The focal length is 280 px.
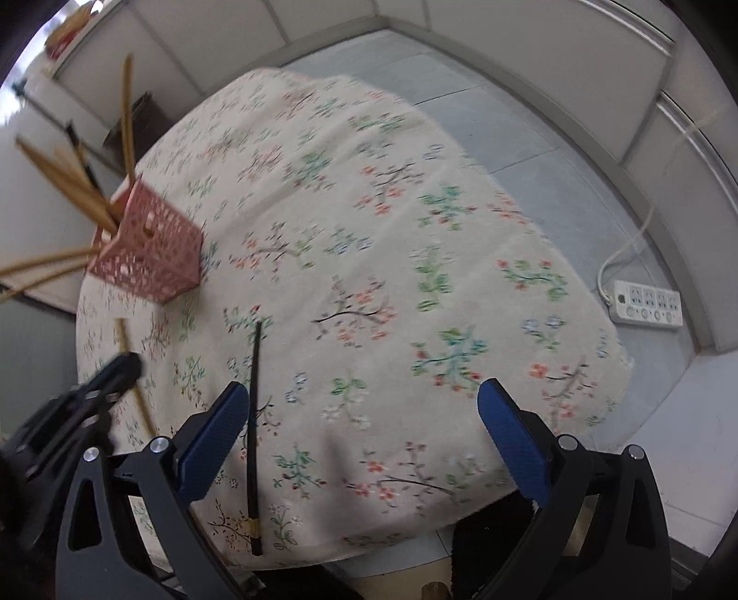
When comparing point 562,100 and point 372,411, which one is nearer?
point 372,411

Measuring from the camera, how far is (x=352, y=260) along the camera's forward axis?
206 mm

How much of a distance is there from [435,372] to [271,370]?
0.116 metres

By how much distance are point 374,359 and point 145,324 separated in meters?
0.262

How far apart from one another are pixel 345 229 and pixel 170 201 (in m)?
0.263

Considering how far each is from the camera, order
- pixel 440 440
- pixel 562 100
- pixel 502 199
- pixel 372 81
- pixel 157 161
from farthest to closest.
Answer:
pixel 372 81, pixel 562 100, pixel 157 161, pixel 502 199, pixel 440 440

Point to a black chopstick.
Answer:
(254, 416)

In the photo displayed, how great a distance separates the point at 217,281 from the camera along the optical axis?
23.3cm

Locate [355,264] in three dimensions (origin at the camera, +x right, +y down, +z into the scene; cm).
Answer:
(-0.6, -3.0, 20.4)

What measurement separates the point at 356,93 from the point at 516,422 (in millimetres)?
353

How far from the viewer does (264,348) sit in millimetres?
203

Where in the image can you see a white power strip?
[646, 312]

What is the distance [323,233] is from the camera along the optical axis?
0.218m

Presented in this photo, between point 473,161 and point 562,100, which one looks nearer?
point 473,161

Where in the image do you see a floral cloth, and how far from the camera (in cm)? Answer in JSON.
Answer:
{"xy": [369, 231], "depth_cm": 20.8}

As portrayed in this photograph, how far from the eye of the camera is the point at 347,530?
0.496ft

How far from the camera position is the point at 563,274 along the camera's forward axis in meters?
0.167

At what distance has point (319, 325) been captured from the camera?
0.651 ft

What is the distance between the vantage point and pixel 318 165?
0.240 meters

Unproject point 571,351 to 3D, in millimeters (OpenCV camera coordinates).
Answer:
(137, 30, 150)

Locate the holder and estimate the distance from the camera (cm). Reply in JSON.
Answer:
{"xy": [148, 249], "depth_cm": 17.9}
